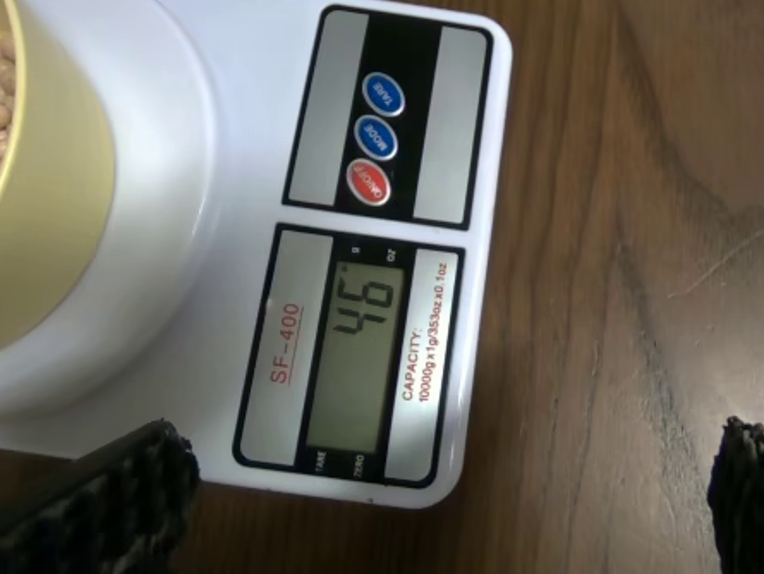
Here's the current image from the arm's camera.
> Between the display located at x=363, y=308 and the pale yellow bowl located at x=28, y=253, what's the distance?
approximately 7.8 cm
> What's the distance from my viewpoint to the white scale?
approximately 15.8 cm
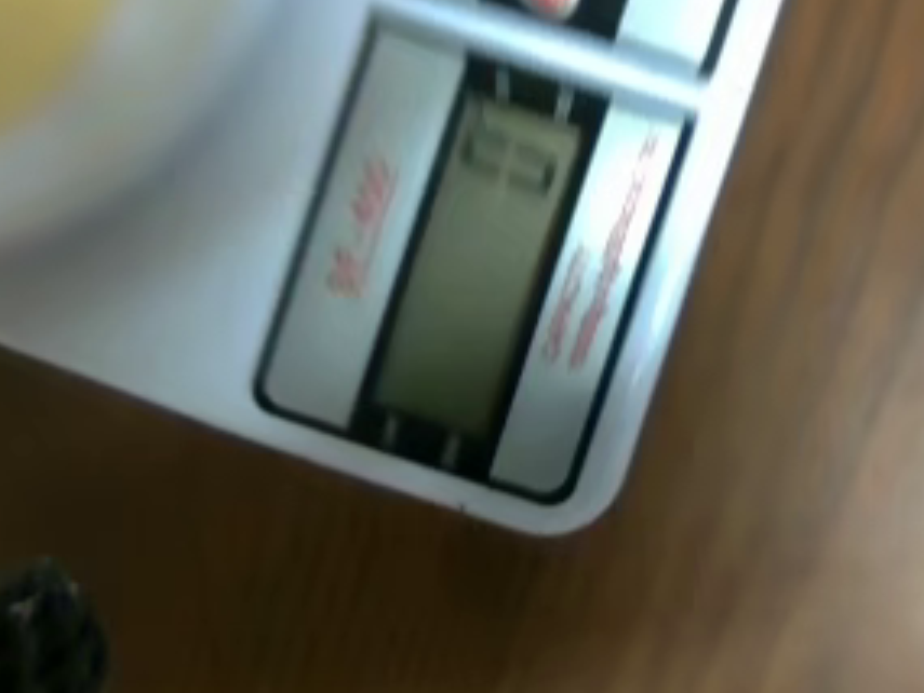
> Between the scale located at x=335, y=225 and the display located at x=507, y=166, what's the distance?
approximately 3.0 cm
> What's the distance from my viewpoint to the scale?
approximately 17.3 cm
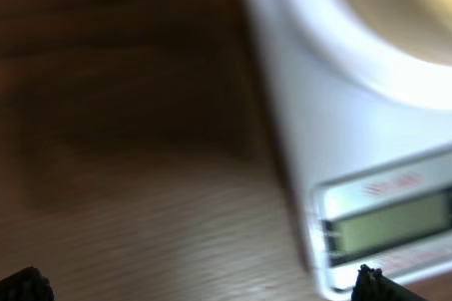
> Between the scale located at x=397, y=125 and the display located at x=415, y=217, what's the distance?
approximately 4.4 cm
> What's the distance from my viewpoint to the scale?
approximately 13.2 cm
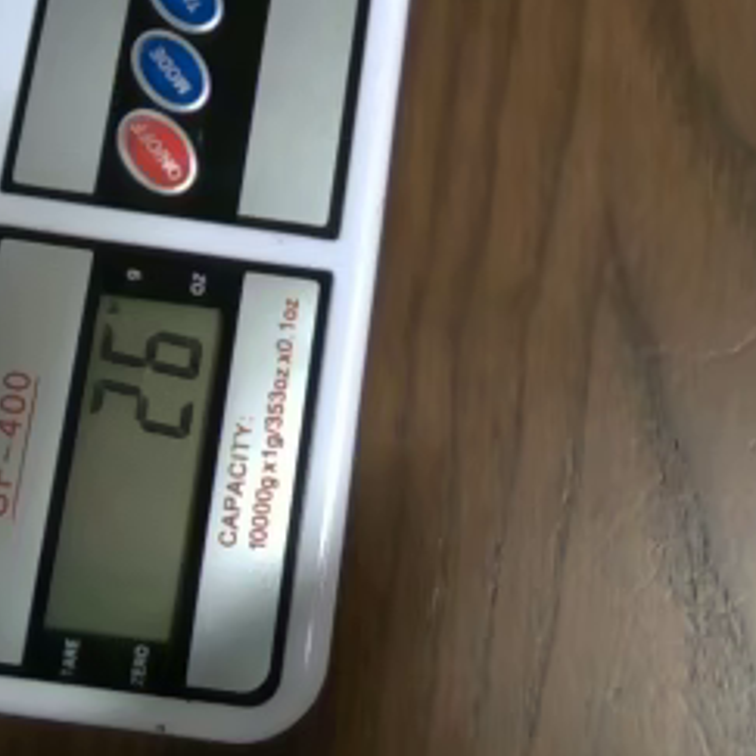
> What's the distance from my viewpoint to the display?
approximately 16.1 cm
